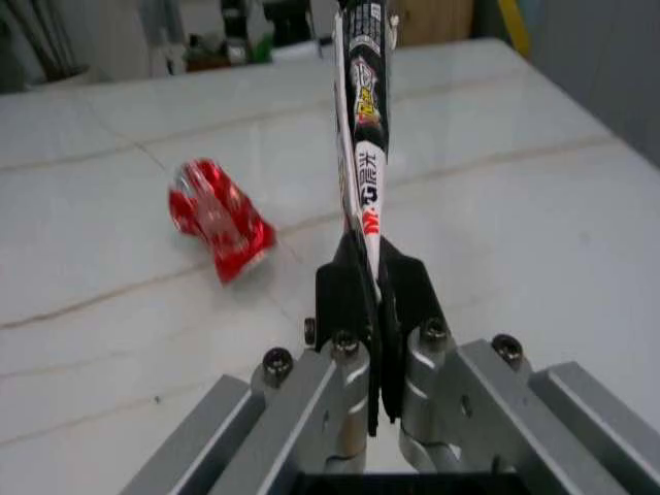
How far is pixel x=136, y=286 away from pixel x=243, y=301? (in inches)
4.6 in
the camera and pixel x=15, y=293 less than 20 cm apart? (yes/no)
No
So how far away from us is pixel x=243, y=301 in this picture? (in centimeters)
29.4 cm
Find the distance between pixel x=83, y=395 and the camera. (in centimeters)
24.3 cm
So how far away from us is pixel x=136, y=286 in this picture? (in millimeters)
321 mm
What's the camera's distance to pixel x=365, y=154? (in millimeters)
139 mm
